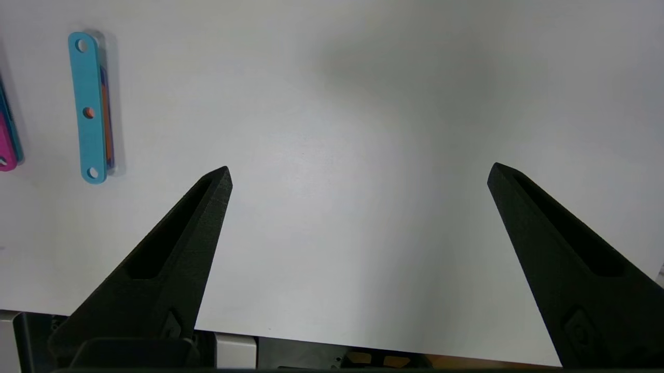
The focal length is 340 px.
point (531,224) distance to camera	3.8 inches
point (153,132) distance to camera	11.1 inches
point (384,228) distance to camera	11.9 inches
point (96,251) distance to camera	12.4 inches
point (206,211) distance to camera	4.0 inches
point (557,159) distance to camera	11.0 inches
